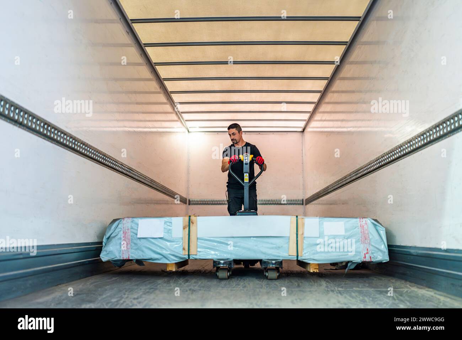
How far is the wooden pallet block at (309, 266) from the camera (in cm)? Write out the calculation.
Edges: (296, 264), (318, 268)
True size ≈ 22.4 cm
Size in the image = √((318 − 296)² + (268 − 264)²) = 22 px
Focal length ≈ 330 px
Depth = focal length × true size ÷ size in the image = 330 × 22.4 ÷ 22 = 336.0 cm
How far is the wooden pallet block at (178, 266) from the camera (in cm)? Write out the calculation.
Edges: (166, 268), (188, 263)
True size ≈ 23.7 cm
Size in the image = √((188 − 166)² + (268 − 263)²) = 23 px
Depth = focal length × true size ÷ size in the image = 330 × 23.7 ÷ 23 = 340.0 cm
